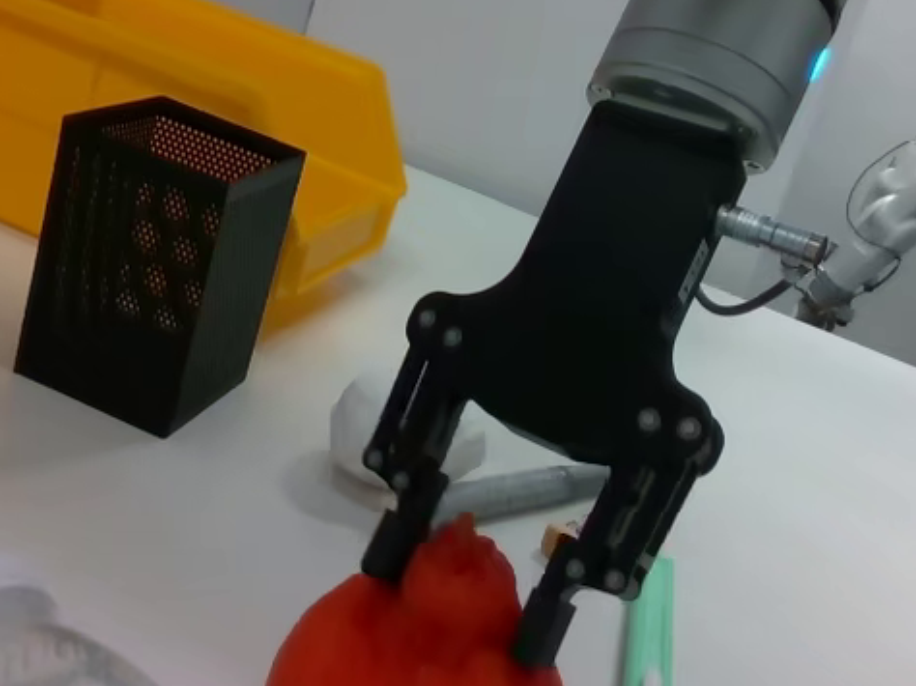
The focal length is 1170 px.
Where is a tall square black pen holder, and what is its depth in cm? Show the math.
Pixel: (157, 263)
Endpoints: (113, 416), (191, 108)
Apparent span = √((191 - 113)² + (416 - 108)²) = 318 px
Physical span ≈ 13.4 cm
Distance from the camera = focal length × physical span / apparent span = 1170 × 13.4 / 318 = 49.3 cm
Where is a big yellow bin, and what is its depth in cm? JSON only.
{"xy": [16, 80], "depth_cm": 58.4}
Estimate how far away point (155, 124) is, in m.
0.509
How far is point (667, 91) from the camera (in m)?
0.298
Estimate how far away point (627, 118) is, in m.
0.307
